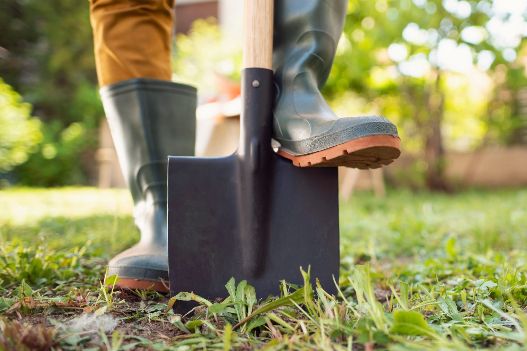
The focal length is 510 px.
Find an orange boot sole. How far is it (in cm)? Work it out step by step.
Pixel: (353, 153)
Opposite edges: (278, 154), (399, 147)
Size in the image = √((399 - 278)² + (154 - 147)²) = 121 px
Physical size ≈ 16.6 cm
Depth = focal length · physical size / size in the image = 510 · 16.6 / 121 = 70.0 cm
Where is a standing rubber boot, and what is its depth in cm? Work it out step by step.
Pixel: (146, 165)
Opposite edges: (143, 287), (151, 79)
Size in the image = √((151 - 143)² + (287 - 79)²) = 208 px
Physical size ≈ 35.8 cm
Depth = focal length · physical size / size in the image = 510 · 35.8 / 208 = 87.8 cm
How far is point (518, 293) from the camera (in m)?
0.705
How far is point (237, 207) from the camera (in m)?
0.765
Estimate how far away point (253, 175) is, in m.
0.761
